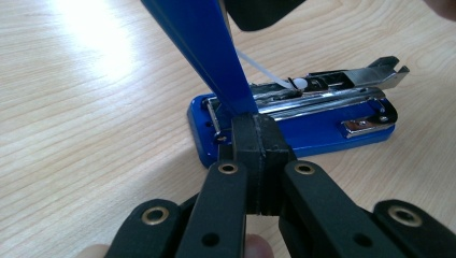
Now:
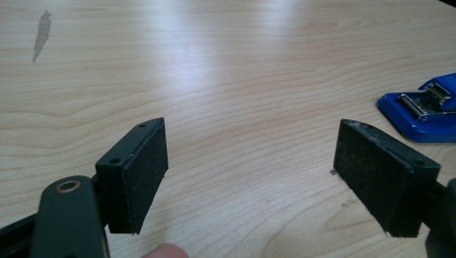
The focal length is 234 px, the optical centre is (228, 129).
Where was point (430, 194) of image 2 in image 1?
on the gripper
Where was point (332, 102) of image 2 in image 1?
[114, 128]
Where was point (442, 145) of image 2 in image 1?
hidden
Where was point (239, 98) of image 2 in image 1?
out of view
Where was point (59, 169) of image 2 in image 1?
out of view
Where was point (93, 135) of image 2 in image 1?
out of view
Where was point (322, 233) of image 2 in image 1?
out of view
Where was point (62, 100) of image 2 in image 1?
out of view
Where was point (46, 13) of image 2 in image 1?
out of view
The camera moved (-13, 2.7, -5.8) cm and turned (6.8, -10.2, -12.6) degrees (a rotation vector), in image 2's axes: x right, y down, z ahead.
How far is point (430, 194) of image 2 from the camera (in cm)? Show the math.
In image 1: it moves with the camera, so can't triangulate
Depth by eye ≈ 6.2 cm
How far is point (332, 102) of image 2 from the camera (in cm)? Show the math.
In image 1: (114, 128)
Lens distortion: small
With the camera's turn undone = (114, 128) rotated by (-6.8, 10.2, 12.6) degrees = (161, 136)
Parallax in x = 161 - 332 = -171 px
Pixels from centre = 161 - 228 = -67 px
Depth = (focal length × move right - pixels from centre × move ahead) / parallax = (234 × (-13) - (-67) × (-5.8)) / (-171) = (-3042 - 388.6) / (-171) = -3430.6 / (-171) = 20.1 cm
